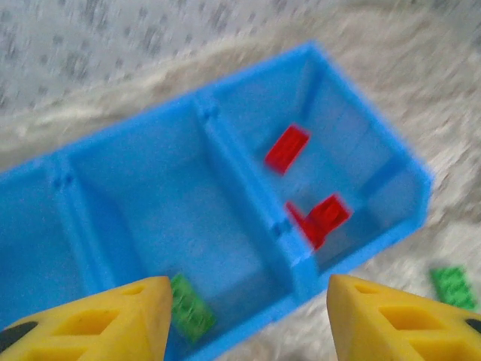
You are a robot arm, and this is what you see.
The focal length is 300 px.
Question: If the gripper's fingertips can travel only 20 centimeters, is the studded red plastic brick at pixel (x=291, y=143) out of reach?
Answer: yep

Question: The green brick at pixel (x=192, y=317) doesn't move. Which way, right or left, does the studded red plastic brick at pixel (x=291, y=143) need to travel in the image to reach it?
Answer: left

Question: To get to the green brick at pixel (x=192, y=317), what vertical direction in the photo does the studded red plastic brick at pixel (x=291, y=143) need to move in?
Answer: down

